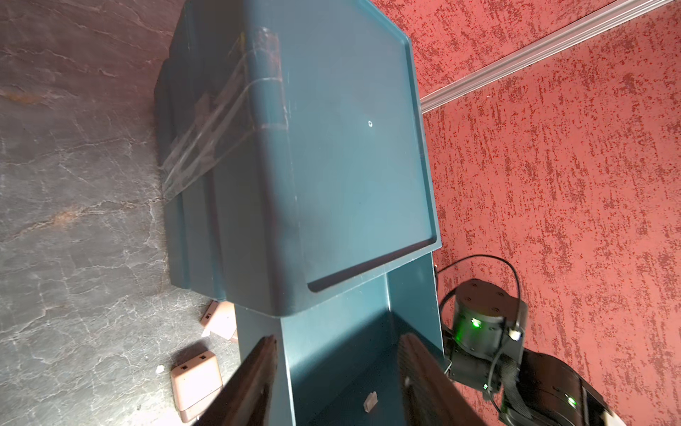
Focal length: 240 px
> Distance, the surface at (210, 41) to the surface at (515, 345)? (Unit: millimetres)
I get 368 millimetres.
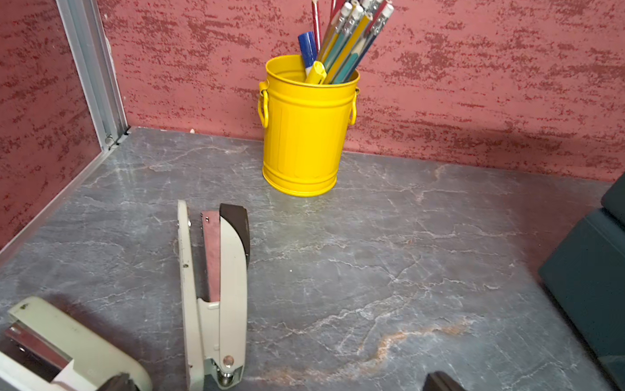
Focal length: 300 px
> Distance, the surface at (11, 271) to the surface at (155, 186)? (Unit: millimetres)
I get 143 millimetres.
